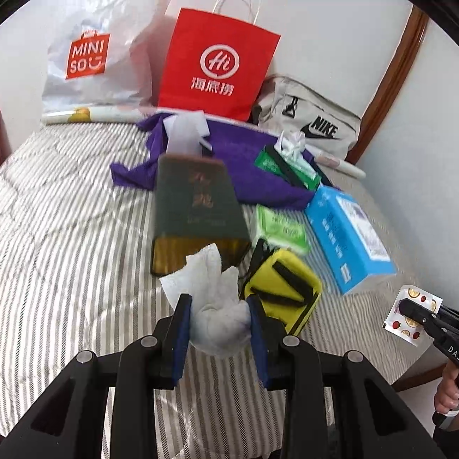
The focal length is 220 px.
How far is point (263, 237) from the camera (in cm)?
23.5
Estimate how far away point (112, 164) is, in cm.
23.2
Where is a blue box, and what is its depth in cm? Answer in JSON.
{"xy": [350, 237], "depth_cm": 23.9}
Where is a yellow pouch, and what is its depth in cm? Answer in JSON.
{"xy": [282, 293], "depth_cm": 20.9}
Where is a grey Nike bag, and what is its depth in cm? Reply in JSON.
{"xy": [314, 117], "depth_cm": 45.0}
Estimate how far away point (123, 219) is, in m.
0.226
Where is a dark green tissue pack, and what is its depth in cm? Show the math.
Location: (198, 205)
Edges: (154, 214), (244, 218)
Size in the image = √((244 - 154)² + (218 - 214)²) = 90 px
Real size ≈ 7.6 cm
Distance = focal length × real size / size in the image = 220 × 7.6 / 90 = 18.6 cm
